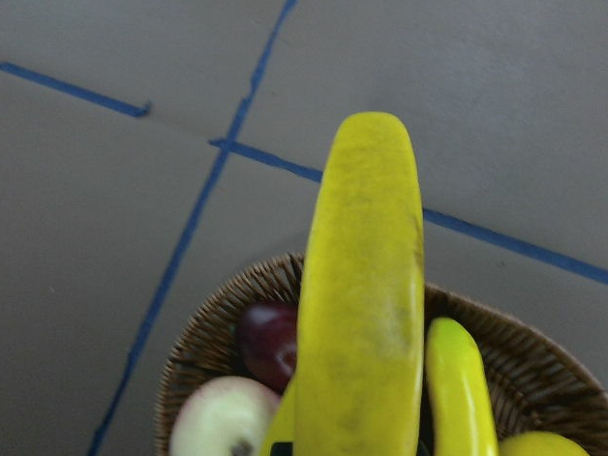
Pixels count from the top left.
Say the depth of the spot at <119, 76>.
Options: 0.266 m | 0.167 m | 0.105 m | 0.423 m
0.423 m
Which of these two is further from the camera: the spot at <185, 102>, the spot at <373, 152>?
Options: the spot at <373, 152> | the spot at <185, 102>
the spot at <185, 102>
Compare the spot at <129, 376> with the spot at <470, 440>: which one is closer to the camera?
Options: the spot at <129, 376> | the spot at <470, 440>
the spot at <470, 440>
